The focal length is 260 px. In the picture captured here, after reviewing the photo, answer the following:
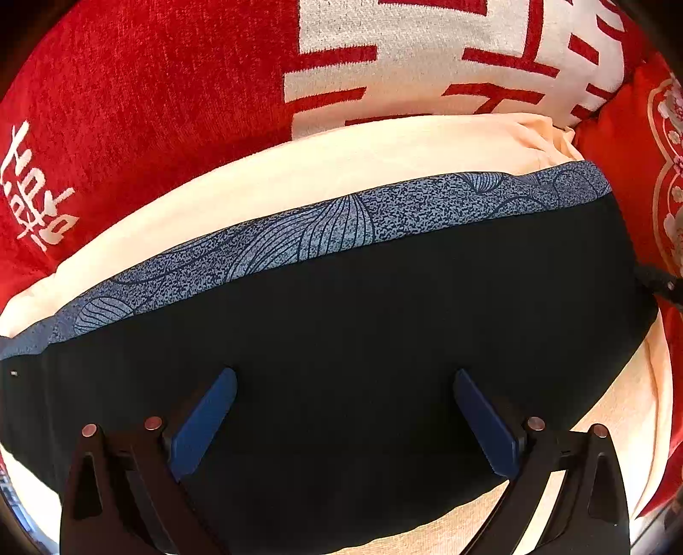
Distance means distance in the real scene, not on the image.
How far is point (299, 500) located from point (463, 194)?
0.192 m

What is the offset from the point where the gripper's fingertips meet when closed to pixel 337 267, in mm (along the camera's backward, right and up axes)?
(0, -4, 47)

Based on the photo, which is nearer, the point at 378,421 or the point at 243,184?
the point at 378,421

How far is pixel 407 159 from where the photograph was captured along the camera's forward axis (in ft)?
0.520

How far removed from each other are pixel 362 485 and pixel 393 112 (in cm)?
23.3

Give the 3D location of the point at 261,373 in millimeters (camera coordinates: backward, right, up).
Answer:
(-118, -40, -39)

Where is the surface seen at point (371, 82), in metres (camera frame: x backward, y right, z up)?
(-0.130, 0.017, 0.135)

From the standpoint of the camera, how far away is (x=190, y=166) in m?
0.149

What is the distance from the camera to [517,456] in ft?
0.176

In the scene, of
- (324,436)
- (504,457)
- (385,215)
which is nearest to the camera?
(504,457)

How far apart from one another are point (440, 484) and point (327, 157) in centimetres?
20.0

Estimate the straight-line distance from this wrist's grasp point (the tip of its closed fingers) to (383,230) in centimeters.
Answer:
7.0

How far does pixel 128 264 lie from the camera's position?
14.2cm

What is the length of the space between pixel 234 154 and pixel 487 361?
0.204 metres

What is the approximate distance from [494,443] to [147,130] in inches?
9.25

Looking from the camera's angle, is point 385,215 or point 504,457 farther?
point 385,215

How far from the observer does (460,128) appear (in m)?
0.165

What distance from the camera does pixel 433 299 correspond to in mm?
125

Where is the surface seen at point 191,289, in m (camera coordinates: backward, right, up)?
(-0.131, -0.087, 0.001)

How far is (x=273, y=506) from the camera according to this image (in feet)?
0.309

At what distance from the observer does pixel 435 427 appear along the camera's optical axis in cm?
10.5

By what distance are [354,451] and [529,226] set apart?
16.6 cm

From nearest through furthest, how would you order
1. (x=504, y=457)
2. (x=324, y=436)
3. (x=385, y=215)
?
(x=504, y=457) → (x=324, y=436) → (x=385, y=215)

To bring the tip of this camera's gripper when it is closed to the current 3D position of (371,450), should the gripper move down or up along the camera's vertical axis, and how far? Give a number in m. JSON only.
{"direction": "down", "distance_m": 0.037}

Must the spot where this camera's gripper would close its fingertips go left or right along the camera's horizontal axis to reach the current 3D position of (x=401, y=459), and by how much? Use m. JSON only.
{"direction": "right", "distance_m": 0.026}

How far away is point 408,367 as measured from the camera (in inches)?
4.43

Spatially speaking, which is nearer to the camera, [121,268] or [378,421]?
[378,421]
